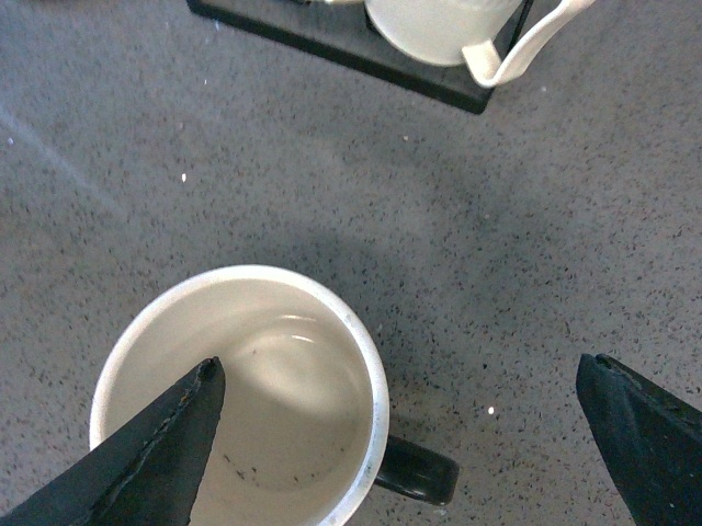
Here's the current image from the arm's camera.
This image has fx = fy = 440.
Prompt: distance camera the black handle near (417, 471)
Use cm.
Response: 15.2cm.

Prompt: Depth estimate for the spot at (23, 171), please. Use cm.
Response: 27.9cm.

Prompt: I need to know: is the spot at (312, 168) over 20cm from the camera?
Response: Yes.

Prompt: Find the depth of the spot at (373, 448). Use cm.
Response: 13.6cm.

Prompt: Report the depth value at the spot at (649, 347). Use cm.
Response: 23.4cm.

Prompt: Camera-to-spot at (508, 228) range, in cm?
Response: 26.0cm.

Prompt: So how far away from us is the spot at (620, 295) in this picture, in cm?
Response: 24.4cm.

